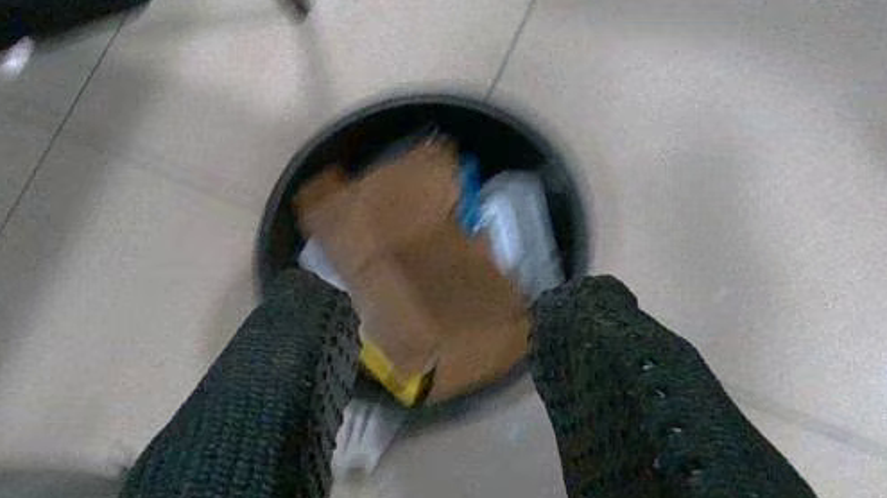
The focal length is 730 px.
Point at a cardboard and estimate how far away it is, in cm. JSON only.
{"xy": [436, 303], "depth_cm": 56.7}
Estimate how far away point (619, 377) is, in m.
0.07
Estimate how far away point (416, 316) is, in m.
0.57
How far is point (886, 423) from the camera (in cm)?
62.4
